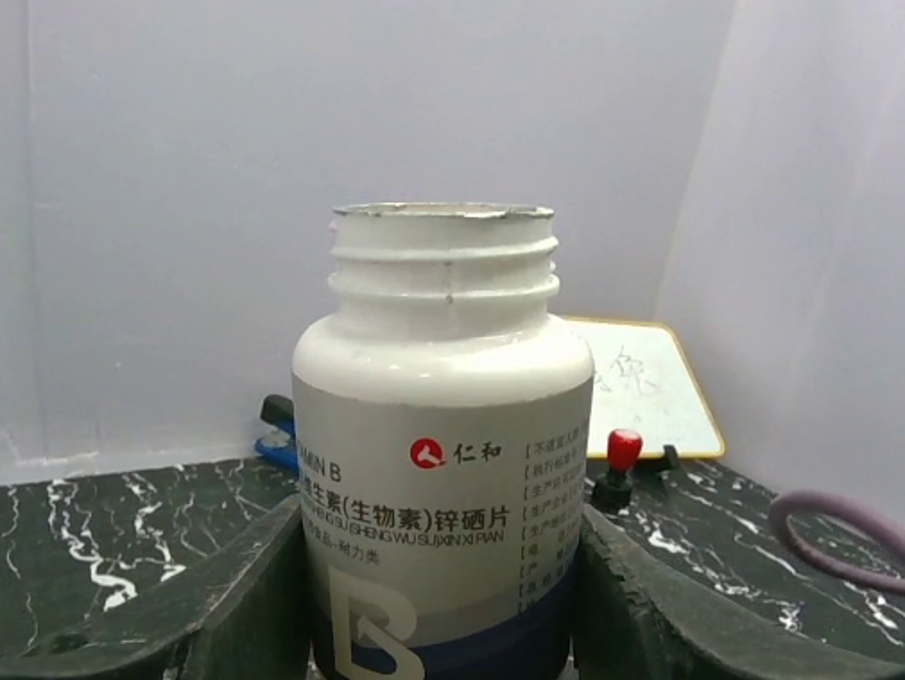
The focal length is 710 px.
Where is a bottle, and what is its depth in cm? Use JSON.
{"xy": [441, 390], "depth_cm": 9.6}
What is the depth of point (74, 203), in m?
0.590
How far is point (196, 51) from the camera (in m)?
0.597
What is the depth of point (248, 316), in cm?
70.9
